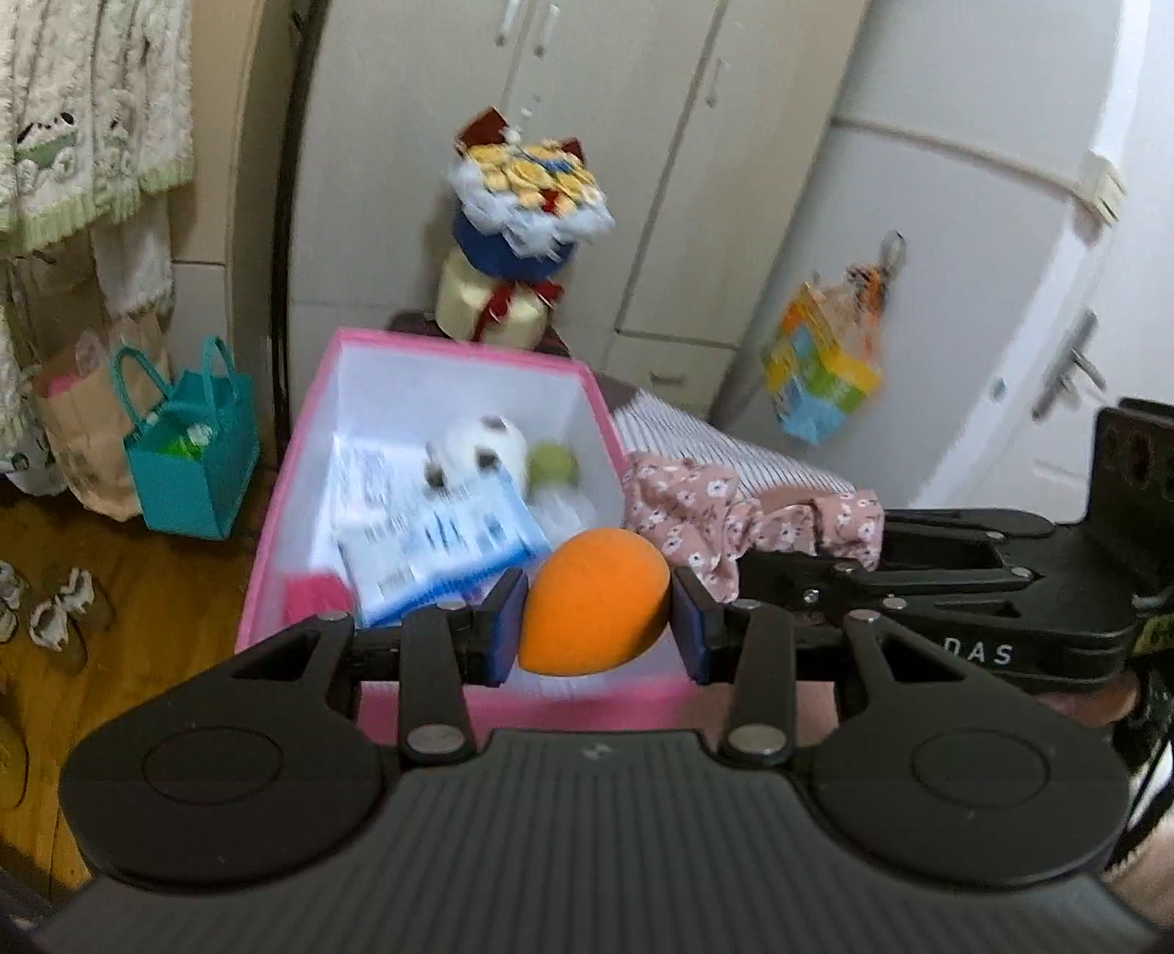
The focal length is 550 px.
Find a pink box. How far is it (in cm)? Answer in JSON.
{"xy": [294, 470], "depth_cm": 26.2}
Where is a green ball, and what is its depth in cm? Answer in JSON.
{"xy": [555, 467], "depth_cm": 42.0}
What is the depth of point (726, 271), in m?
1.18
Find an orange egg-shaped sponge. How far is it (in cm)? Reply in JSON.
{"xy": [595, 599], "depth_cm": 13.4}
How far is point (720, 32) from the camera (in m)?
0.81
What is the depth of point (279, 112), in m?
0.89
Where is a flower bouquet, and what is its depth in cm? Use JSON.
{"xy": [525, 228], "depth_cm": 71.2}
